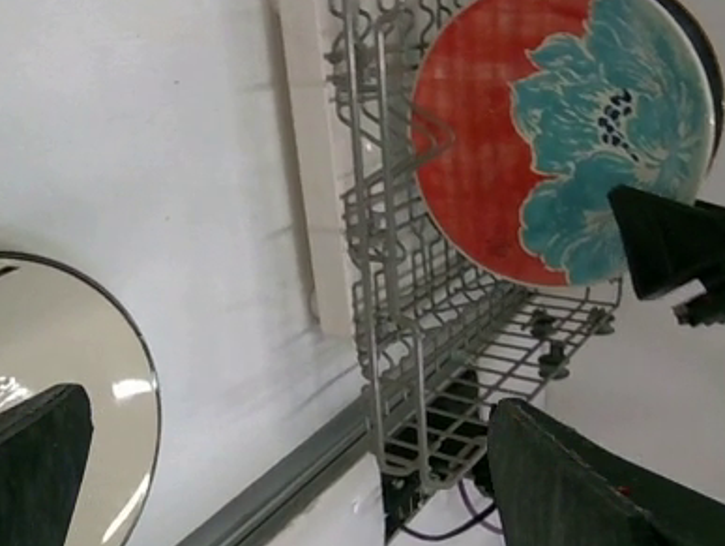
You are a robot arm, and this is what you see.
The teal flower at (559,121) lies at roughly 21 in from the camera.
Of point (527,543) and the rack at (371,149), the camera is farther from the rack at (371,149).
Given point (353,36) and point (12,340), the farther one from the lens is point (353,36).
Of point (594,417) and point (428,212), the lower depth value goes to point (428,212).
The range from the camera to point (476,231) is 23 in.
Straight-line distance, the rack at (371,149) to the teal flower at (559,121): 5 in.
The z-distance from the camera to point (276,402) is 22 in.
